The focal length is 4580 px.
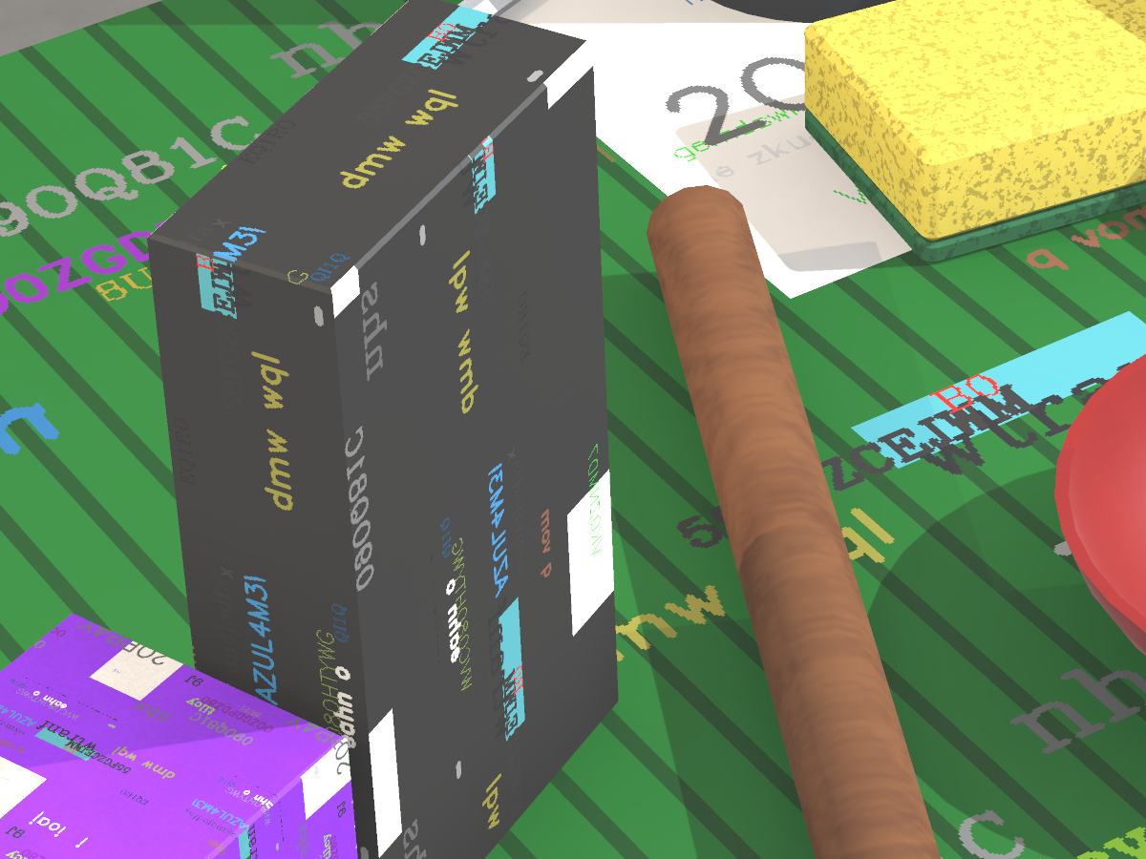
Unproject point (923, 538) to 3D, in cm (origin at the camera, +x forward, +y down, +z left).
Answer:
(103.3, 2.5, -7.9)

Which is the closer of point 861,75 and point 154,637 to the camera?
point 154,637

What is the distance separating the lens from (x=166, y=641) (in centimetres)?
101.4

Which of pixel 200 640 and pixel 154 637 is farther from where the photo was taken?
pixel 154 637

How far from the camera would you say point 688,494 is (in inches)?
41.31

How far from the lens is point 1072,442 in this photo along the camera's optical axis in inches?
39.25

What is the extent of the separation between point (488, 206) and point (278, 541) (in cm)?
7.5

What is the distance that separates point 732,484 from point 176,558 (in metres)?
0.128

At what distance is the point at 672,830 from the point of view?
95.8 cm

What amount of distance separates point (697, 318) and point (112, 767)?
24.1 centimetres

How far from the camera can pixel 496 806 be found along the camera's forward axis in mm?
950

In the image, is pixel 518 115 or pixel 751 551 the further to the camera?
pixel 751 551

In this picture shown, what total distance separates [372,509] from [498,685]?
0.083m

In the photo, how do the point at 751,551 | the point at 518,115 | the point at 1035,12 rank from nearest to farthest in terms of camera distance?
the point at 518,115 → the point at 751,551 → the point at 1035,12

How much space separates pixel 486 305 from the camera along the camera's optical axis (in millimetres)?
881

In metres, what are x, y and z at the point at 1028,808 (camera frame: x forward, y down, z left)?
(0.959, 0.080, -0.095)

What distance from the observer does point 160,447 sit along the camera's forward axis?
107.1cm

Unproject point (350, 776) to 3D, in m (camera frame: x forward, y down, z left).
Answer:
(0.886, 0.067, 0.043)

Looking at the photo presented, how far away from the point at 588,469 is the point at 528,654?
0.040 metres

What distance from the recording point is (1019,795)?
0.963 metres

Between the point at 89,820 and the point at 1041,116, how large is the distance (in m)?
0.356

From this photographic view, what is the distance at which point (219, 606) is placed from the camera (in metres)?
0.889

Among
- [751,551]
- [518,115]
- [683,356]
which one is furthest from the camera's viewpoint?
[683,356]
